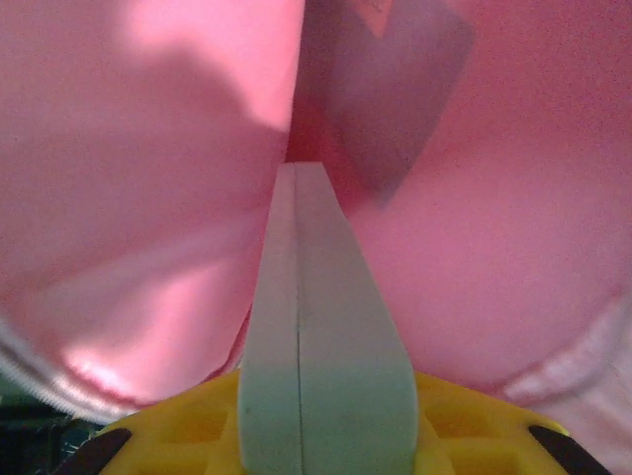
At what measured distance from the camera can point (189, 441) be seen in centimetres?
7.2

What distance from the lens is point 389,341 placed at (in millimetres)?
65

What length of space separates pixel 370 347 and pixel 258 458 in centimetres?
2.4

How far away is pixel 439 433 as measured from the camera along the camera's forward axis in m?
0.073

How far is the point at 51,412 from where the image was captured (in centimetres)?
15.4

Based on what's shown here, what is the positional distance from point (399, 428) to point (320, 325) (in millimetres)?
21

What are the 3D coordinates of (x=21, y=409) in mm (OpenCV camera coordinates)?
(-112, 66, 149)

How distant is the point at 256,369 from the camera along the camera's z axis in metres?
0.060

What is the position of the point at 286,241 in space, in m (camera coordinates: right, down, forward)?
(-0.008, 0.001, 0.101)

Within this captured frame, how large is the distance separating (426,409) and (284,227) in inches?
2.35

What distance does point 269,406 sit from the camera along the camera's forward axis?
57 millimetres

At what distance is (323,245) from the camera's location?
0.327 ft

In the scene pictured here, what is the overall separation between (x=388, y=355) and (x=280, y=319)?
0.021m

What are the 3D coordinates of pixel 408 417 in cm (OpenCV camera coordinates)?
(1.4, 2.7, 5.8)

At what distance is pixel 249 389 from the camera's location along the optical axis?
0.058 m

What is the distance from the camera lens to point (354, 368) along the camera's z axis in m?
0.060

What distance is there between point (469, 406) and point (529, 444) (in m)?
0.013

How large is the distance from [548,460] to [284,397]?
0.038 meters
